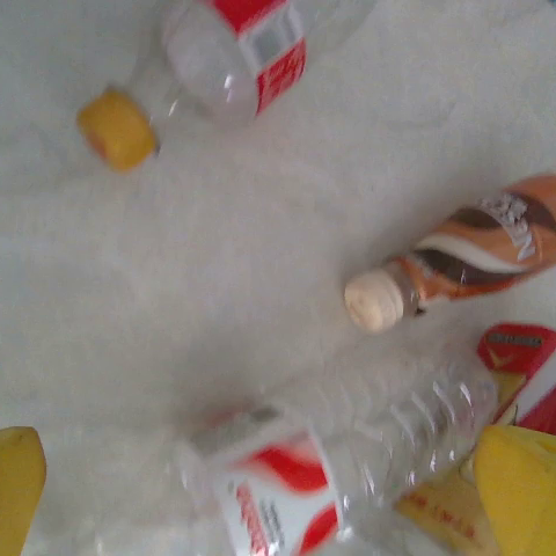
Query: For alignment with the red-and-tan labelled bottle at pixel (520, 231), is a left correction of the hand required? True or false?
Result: False
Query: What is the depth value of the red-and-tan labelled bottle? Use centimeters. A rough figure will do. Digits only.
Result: 25
